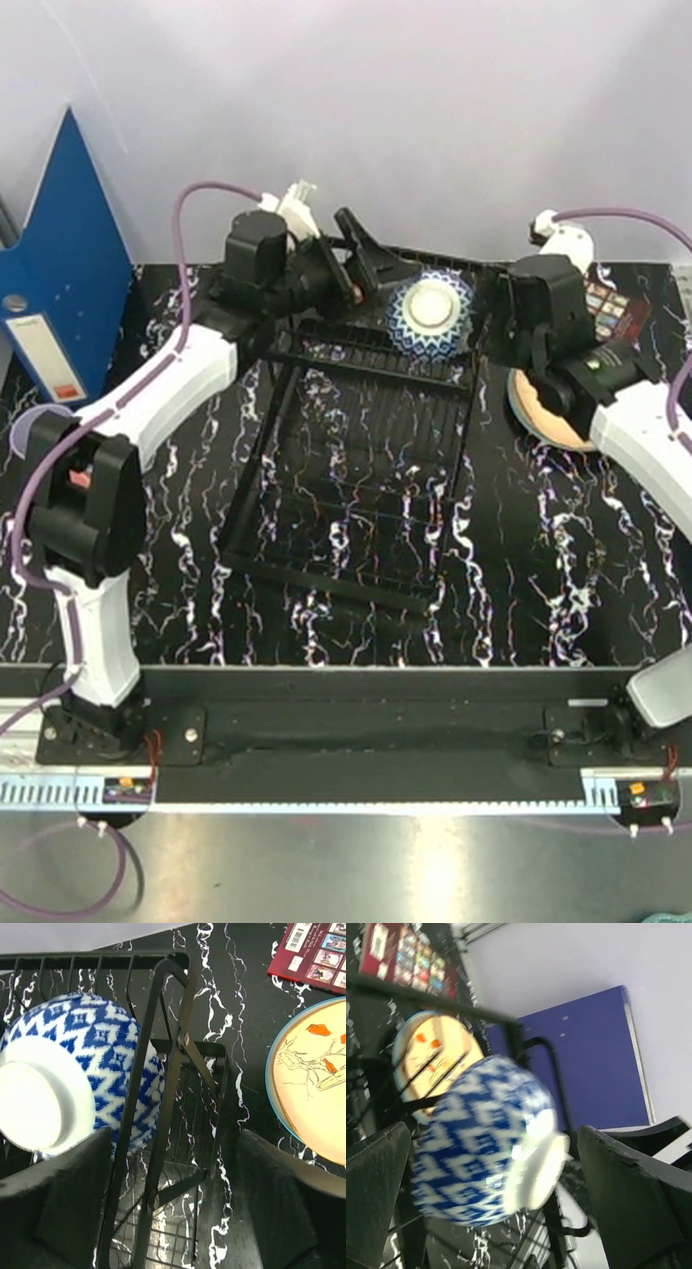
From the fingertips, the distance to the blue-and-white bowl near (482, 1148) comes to 1 centimeter.
